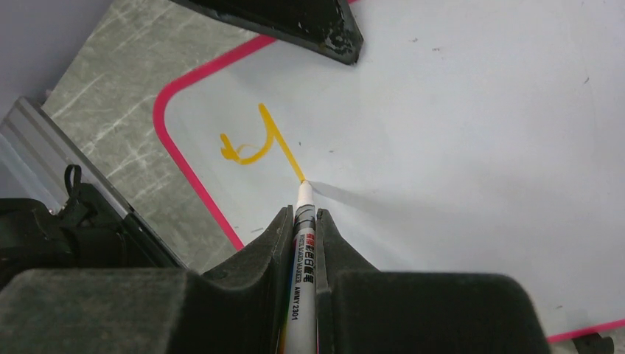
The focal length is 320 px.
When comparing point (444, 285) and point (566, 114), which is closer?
point (444, 285)

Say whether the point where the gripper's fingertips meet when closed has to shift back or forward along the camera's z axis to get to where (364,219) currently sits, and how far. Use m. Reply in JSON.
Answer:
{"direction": "forward", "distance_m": 0.049}

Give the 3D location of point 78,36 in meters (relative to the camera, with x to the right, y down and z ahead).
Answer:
(-0.354, -0.205, 0.466)

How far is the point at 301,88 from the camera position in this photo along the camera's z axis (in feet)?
0.539

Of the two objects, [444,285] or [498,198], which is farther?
[498,198]

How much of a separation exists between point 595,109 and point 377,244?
13.7 centimetres

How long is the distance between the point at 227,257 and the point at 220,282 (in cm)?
29.8

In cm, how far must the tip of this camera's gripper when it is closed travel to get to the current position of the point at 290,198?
4.3

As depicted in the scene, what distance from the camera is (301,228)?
13.0 centimetres

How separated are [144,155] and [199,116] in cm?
27.6

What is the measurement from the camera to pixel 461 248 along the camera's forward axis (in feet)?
0.686

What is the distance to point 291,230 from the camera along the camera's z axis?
0.119m

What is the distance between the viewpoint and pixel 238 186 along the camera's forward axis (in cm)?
18.9

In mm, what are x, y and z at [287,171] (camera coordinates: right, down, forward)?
(-18, -2, 184)

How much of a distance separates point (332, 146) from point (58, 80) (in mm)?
526

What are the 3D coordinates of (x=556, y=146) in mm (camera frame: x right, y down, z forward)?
(129, -16, 172)

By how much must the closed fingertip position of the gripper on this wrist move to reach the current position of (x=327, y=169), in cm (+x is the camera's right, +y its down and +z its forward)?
(1.1, -2.2, 3.4)

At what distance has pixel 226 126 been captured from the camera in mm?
174

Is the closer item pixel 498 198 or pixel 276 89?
pixel 276 89

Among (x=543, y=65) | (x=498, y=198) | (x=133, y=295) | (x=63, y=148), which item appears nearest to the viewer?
(x=133, y=295)

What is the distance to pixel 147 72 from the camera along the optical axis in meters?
0.416

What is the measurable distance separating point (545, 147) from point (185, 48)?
0.401 metres

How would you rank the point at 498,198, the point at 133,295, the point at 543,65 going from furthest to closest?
the point at 498,198
the point at 543,65
the point at 133,295

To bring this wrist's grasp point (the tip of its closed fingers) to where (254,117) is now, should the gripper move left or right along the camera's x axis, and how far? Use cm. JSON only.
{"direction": "left", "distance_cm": 2.8}

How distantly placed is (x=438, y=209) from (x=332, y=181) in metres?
0.068

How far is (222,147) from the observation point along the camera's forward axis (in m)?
0.179

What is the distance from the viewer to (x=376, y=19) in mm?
150
